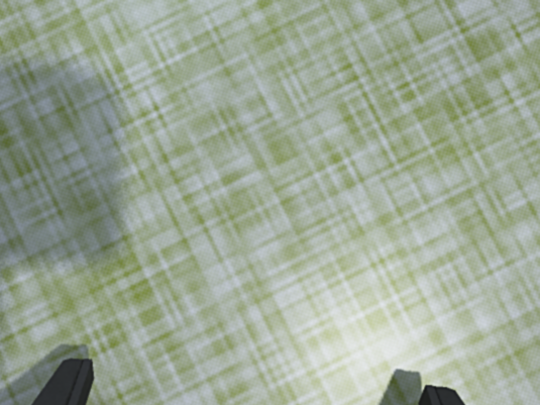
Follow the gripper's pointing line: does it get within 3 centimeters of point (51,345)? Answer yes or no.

no

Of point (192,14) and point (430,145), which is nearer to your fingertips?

point (430,145)

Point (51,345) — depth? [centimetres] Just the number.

14.1

